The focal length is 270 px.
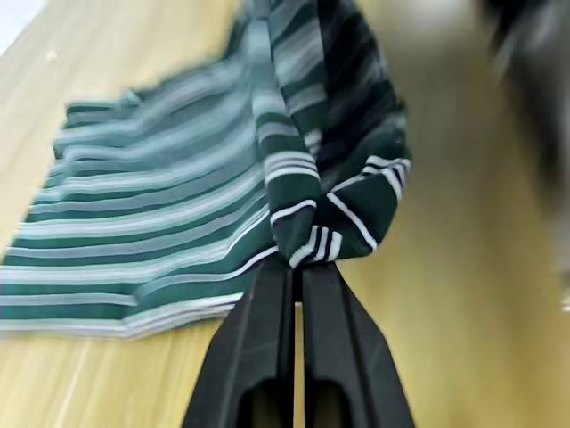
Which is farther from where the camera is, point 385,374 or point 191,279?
point 191,279

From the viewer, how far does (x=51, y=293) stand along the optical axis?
0.174 m

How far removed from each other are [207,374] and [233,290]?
3.10 inches

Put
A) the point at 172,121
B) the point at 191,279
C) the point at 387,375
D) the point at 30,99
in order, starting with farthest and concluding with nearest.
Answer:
the point at 30,99
the point at 172,121
the point at 191,279
the point at 387,375

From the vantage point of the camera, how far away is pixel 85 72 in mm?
368

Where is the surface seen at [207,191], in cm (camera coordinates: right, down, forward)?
(-5.4, -2.7, 17.8)

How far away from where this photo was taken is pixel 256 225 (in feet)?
0.466

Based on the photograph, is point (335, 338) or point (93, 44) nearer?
point (335, 338)

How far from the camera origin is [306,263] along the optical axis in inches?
3.13

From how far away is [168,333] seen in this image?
143mm

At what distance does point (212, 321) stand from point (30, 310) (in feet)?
0.435

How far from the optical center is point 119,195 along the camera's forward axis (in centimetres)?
20.3

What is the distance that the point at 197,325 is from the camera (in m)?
0.138

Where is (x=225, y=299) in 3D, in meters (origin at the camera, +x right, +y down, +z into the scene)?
(-0.032, 0.033, 0.134)

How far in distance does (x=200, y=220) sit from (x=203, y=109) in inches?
4.00

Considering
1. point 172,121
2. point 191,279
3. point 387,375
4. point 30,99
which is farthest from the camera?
point 30,99

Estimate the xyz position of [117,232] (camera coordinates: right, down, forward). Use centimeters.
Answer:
(-11.9, 0.0, 18.6)

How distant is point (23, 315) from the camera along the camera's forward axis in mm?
172

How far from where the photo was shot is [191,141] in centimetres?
20.6

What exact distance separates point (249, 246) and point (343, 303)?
0.266ft

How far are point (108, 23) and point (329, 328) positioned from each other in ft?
1.933

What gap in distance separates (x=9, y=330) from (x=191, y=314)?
0.462 feet
